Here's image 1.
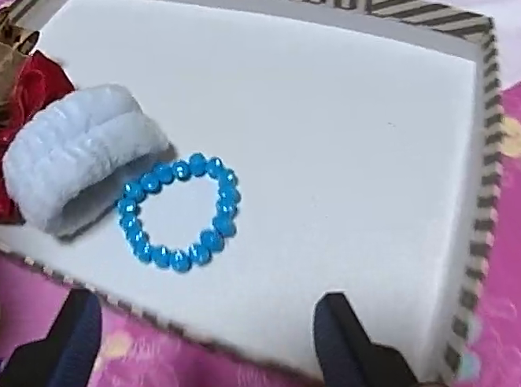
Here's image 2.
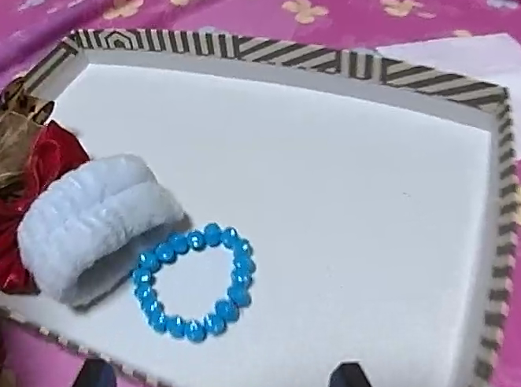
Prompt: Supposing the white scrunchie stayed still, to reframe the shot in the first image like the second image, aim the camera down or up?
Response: Up.

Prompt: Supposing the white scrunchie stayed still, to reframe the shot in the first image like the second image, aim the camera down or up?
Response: Up.

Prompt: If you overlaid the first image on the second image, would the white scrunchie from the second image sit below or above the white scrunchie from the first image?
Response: Below.

